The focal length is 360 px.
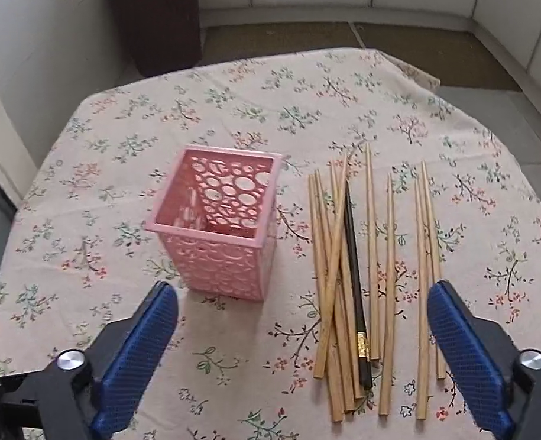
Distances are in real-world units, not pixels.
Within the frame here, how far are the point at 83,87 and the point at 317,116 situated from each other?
64.2cm

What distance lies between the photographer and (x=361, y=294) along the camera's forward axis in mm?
298

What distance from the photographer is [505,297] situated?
0.281 metres

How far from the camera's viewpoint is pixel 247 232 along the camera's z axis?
1.110 ft

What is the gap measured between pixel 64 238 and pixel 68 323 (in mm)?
97

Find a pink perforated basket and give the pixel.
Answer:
(219, 228)

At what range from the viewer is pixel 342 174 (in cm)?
37.1

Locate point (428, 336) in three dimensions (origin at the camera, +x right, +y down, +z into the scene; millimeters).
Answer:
(126, 97, 267)

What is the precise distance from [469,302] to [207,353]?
22.7cm

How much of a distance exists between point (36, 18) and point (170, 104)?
40.6 cm

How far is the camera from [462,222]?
1.092 ft

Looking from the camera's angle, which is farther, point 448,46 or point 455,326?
point 448,46

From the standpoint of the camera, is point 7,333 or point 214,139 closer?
point 7,333

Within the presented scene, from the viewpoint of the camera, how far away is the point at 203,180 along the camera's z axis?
0.286 meters

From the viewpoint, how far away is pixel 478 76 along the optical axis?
939 mm

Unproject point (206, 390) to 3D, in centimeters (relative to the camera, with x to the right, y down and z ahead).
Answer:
(-5.1, 13.1, 25.7)

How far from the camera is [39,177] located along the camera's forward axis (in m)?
0.393

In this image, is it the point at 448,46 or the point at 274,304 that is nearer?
the point at 274,304
